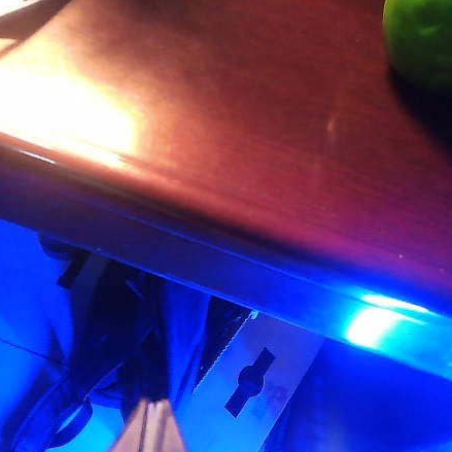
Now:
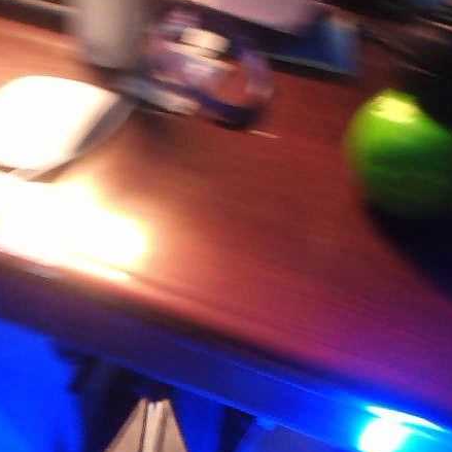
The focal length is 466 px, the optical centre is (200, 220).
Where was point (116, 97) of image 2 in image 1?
out of view
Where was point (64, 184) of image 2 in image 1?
[24, 41]
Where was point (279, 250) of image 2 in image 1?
[283, 125]
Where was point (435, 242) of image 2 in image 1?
out of view
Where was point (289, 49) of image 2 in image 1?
out of view
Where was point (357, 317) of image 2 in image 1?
[371, 202]
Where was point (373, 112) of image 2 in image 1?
out of view
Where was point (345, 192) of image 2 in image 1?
[364, 58]
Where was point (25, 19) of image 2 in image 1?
out of view
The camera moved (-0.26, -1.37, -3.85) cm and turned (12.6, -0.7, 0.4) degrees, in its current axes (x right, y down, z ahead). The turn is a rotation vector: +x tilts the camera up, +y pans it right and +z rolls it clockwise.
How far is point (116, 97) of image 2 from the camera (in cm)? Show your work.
Same point in image 1: out of view, so can't triangulate
Estimated depth ≈ 37.2 cm
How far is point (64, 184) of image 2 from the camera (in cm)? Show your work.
Same point in image 1: (24, 41)
Lens distortion: small
Without the rotation = (24, 41) rotated by (-12.6, 0.7, -0.4) degrees = (39, 153)
Disparity in y = 153 − 184 = -31 px
Pixels from centre = 153 − 220 = -67 px
Depth = (focal length × move down − pixels from centre × move ahead) / disparity = (466 × (-1.37) − (-67) × (-3.85)) / (-31) = (-638.42 − 257.95) / (-31) = -896.37 / (-31) = 28.9 cm
